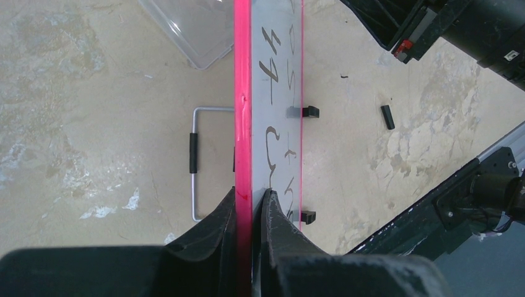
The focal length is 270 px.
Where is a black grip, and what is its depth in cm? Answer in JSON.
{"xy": [194, 143], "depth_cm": 34.8}
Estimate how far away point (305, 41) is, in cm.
38.5
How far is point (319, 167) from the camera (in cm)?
40.7
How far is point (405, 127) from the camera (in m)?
0.446
